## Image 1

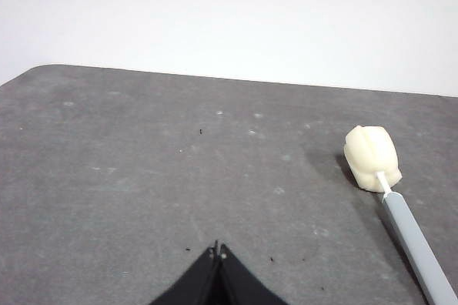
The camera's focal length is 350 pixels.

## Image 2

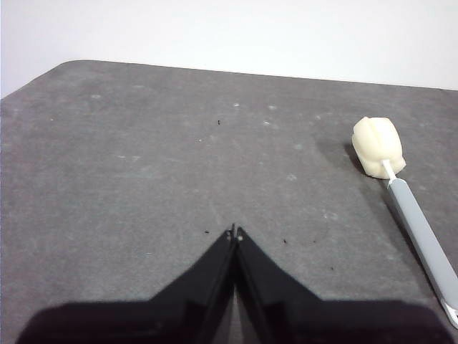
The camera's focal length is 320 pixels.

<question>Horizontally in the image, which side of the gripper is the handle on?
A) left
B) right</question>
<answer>B)</answer>
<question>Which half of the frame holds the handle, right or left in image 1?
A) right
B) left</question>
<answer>A)</answer>
